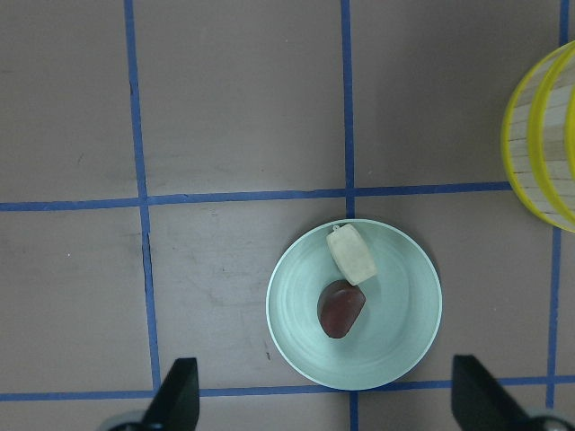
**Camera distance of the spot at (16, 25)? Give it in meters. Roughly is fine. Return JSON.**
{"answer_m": 0.46}

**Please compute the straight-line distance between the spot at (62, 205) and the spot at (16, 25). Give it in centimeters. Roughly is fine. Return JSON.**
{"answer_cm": 21}

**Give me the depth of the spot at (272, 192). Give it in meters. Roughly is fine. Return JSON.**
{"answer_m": 0.48}

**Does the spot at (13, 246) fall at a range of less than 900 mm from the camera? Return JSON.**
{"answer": true}

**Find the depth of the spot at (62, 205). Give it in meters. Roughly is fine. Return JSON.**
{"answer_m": 0.49}

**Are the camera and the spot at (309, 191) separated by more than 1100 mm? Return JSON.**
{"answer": false}

